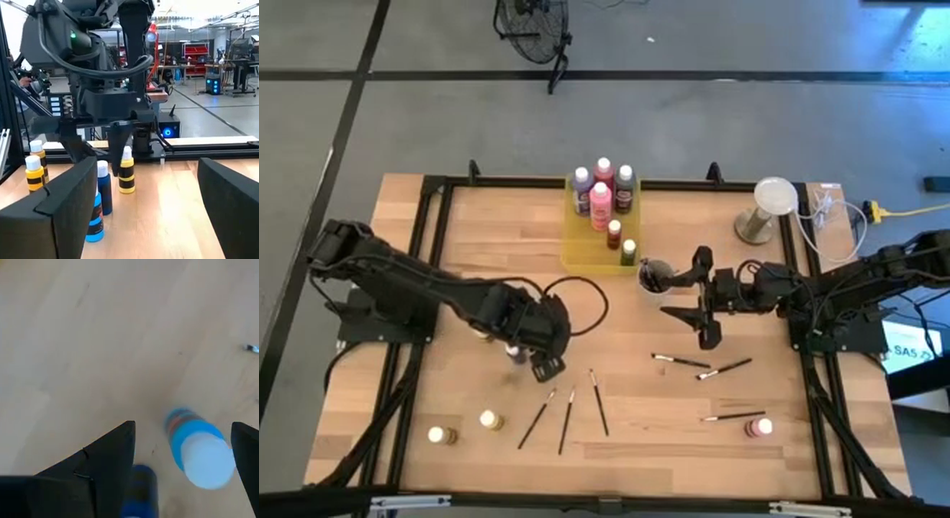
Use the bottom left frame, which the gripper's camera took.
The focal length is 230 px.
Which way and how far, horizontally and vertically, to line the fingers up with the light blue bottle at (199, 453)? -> Right by 0.9 cm; down by 1.6 cm
